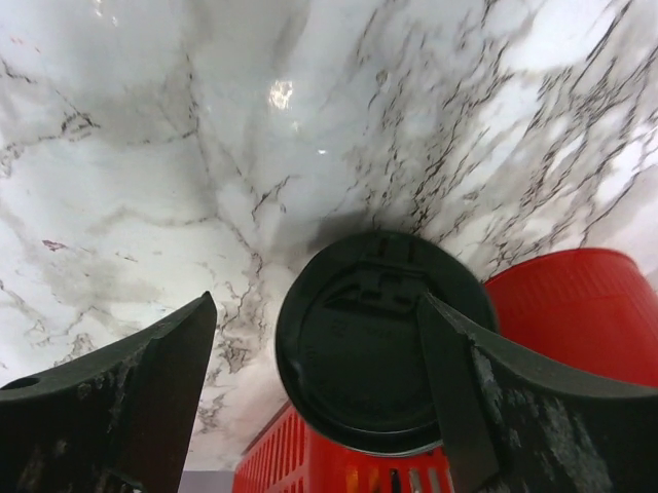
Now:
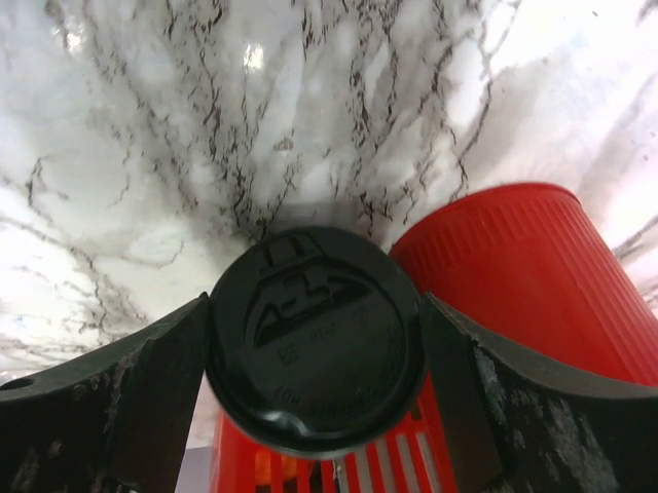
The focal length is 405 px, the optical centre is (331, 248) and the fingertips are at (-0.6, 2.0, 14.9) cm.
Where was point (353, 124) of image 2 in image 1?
[528, 188]
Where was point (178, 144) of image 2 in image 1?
[397, 182]
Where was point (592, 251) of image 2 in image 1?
out of view
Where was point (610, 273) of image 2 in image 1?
out of view
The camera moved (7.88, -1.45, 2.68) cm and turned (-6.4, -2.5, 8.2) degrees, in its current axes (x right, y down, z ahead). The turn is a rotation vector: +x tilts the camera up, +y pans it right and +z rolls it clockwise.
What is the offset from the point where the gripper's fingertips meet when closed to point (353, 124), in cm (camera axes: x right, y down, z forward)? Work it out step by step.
In image 1: (528, 188)
Lens distortion: small
Corrected for the turn = (528, 188) rotated by (6.4, 2.5, -8.2) degrees = (542, 108)
Disparity in x = 542 - 353 = 189 px
Pixels from centre = 542 - 331 = 211 px
Depth = (focal length × move right - pixels from centre × move ahead) / disparity = (405 × 7.88 - 211 × 2.68) / 189 = (3191.4 - 565.48) / 189 = 2625.92 / 189 = 13.9 cm
Right of the camera = (x - centre x) × depth / focal length = (353 - 331) × 13.9 / 405 = 0.8 cm
Down from the camera = (y - centre y) × depth / focal length = (124 - 248) × 13.9 / 405 = -4.3 cm
Offset = (right, down, depth) - fingertips = (0.8, -4.3, 13.9) - (-0.6, 2.0, 14.9) = (1.4, -6.3, -1.0) cm
Between the fingers? no
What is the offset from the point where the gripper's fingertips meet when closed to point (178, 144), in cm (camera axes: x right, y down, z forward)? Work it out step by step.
In image 1: (397, 182)
Lens distortion: small
Corrected for the turn = (397, 182) rotated by (6.4, 2.5, -8.2) degrees = (403, 123)
Disparity in x = 403 - 178 = 225 px
Pixels from centre = 403 - 331 = 72 px
Depth = (focal length × move right - pixels from centre × move ahead) / disparity = (405 × 7.88 - 72 × 2.68) / 225 = (3191.4 - 192.96) / 225 = 2998.44 / 225 = 13.3 cm
Right of the camera = (x - centre x) × depth / focal length = (178 - 331) × 13.3 / 405 = -5.0 cm
Down from the camera = (y - centre y) × depth / focal length = (144 - 248) × 13.3 / 405 = -3.4 cm
Offset = (right, down, depth) - fingertips = (-5.0, -3.4, 13.3) - (-0.6, 2.0, 14.9) = (-4.4, -5.4, -1.6) cm
Between the fingers? no
